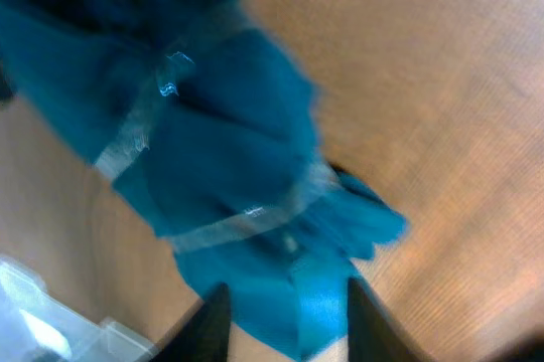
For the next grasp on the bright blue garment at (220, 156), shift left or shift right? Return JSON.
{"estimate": "left"}

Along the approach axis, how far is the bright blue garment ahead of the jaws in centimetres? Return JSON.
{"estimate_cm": 5.9}

